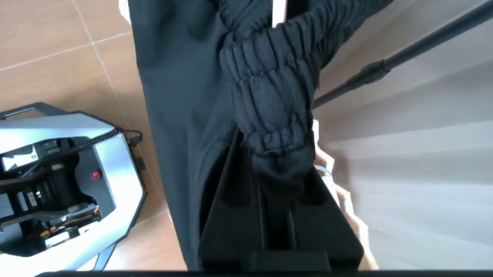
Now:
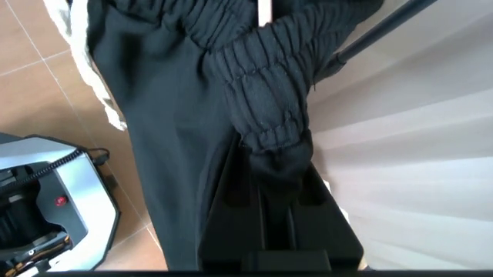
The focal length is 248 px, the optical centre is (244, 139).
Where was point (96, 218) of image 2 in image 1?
[125, 195]
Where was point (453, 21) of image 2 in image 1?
out of view
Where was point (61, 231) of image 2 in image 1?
[91, 203]
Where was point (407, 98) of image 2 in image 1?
[448, 115]
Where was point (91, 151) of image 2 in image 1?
[126, 132]
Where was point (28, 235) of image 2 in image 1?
[64, 201]
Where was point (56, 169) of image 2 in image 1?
[95, 145]
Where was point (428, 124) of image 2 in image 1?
[468, 144]
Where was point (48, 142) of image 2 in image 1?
[91, 119]
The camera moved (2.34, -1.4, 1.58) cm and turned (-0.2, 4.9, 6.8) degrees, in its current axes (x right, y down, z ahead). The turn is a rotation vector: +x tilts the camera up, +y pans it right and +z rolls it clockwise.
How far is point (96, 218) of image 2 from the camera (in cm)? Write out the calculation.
Same point in image 1: (125, 195)
Lens distortion: small
Corrected for the turn = (125, 195) rotated by (0.2, -4.9, -6.8) degrees = (106, 212)
Shift in x = 106 - 96 = 10 px
Pixels from centre = 106 - 244 = -138 px
Depth = (focal length * move right - pixels from centre * move ahead) / shift = (248 * 2.34 - (-138) * 1.58) / 10 = (580.32 - (-218.04)) / 10 = 798.36 / 10 = 79.8 cm
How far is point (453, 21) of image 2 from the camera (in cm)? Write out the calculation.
Same point in image 1: out of view, so can't triangulate
Depth by eye ≈ 52.6 cm
